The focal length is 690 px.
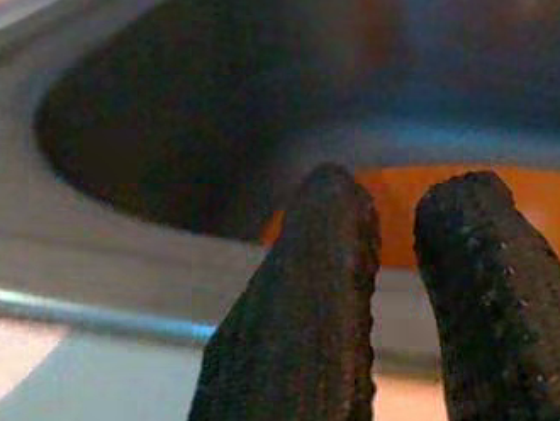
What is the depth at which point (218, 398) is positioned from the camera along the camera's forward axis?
6.6 cm

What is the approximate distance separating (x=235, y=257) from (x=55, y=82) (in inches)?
6.08

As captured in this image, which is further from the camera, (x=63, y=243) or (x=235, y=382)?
(x=63, y=243)

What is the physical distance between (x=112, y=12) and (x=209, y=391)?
27.7 centimetres

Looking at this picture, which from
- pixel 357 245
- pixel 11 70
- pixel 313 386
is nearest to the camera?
pixel 313 386

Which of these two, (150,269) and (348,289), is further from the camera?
(150,269)

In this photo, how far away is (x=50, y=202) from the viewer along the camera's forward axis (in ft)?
0.544

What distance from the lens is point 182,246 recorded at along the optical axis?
14.5cm

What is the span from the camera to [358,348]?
6.8 centimetres

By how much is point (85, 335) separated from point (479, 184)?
0.251ft

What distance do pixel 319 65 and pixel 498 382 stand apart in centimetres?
41.9

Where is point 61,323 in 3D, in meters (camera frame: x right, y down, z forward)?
(-0.040, 0.021, 0.133)

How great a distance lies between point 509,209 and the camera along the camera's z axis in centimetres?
8.7

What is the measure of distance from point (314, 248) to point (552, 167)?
1.419 feet

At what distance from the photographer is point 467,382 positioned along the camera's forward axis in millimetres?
71

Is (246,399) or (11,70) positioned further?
(11,70)

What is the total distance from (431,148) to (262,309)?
1.423ft

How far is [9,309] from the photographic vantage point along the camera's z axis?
0.454ft

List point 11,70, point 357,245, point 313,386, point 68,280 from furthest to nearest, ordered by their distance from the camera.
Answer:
point 11,70 → point 68,280 → point 357,245 → point 313,386

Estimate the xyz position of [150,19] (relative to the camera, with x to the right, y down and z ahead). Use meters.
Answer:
(-0.064, -0.094, 0.334)

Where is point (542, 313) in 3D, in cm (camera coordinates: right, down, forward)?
(2.6, 1.0, 6.7)

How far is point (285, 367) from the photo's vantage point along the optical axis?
6.4cm

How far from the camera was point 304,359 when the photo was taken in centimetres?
6.5
